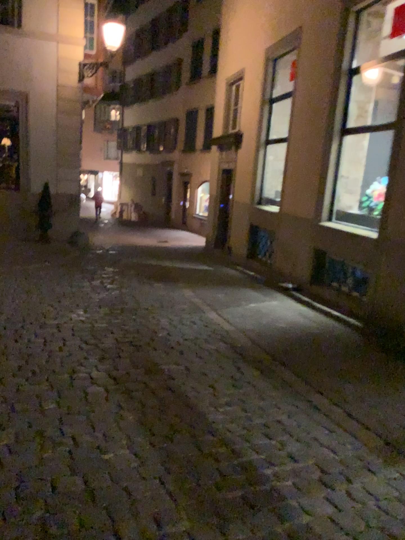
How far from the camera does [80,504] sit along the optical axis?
193 centimetres

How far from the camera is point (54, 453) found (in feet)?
7.42

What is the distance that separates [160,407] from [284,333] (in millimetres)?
2284

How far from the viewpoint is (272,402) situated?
126 inches

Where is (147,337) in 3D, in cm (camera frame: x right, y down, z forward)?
(-54, 73, 438)

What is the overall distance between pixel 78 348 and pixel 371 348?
287 centimetres

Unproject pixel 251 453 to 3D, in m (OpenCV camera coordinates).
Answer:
(0.28, 1.06, 2.47)

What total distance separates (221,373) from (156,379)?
589 mm

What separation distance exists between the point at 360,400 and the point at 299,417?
2.04 feet

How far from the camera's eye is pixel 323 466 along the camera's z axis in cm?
242

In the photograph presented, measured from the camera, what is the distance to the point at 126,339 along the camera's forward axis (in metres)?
4.25

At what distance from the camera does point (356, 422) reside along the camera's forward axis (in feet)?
9.80

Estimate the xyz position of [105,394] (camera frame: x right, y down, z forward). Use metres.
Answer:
(-0.66, 0.89, 3.01)

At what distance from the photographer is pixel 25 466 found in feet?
6.98

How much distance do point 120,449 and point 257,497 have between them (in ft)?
2.51

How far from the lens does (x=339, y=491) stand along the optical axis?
2.22 meters

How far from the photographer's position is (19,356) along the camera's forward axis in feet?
11.5
